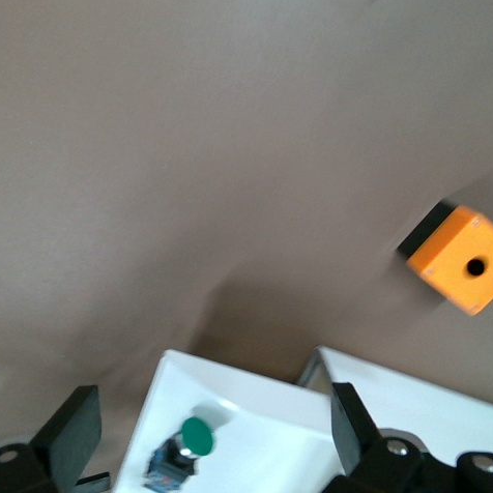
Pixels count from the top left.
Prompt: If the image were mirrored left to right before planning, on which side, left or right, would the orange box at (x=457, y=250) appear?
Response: left

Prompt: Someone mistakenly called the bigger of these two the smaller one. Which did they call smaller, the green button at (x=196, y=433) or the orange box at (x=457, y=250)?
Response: the orange box

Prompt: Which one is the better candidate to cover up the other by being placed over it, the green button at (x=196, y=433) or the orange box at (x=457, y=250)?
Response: the orange box

